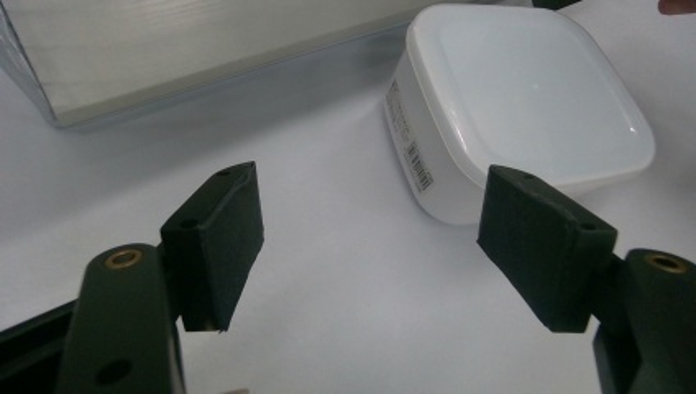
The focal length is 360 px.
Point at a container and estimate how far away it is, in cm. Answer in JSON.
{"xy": [508, 96], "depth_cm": 17.6}
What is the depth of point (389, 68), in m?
0.25
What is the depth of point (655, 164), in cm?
28.3
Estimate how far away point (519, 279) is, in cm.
8.9
